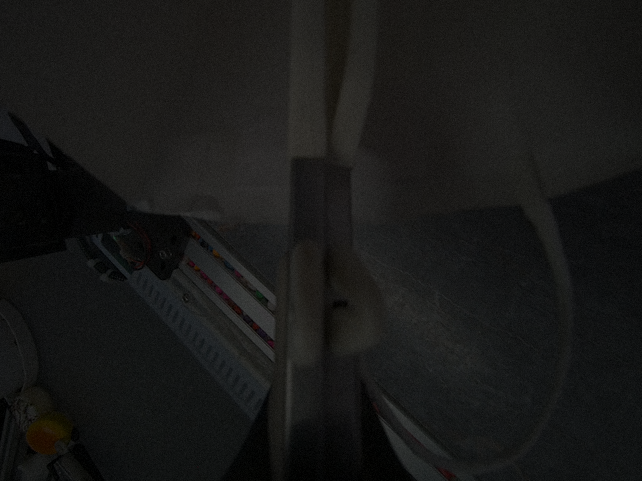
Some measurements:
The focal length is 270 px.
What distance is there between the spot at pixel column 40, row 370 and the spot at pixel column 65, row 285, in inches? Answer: 7.3 inches
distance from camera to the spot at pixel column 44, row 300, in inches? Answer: 16.3 inches
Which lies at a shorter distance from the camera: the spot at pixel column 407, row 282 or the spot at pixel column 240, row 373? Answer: The spot at pixel column 407, row 282
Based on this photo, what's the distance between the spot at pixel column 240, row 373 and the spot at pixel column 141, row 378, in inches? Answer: 6.6 inches
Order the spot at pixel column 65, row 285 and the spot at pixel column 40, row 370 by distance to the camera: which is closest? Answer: The spot at pixel column 65, row 285
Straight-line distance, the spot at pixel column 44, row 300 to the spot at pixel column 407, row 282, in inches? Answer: 21.3 inches
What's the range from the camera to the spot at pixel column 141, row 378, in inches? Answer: 14.0 inches
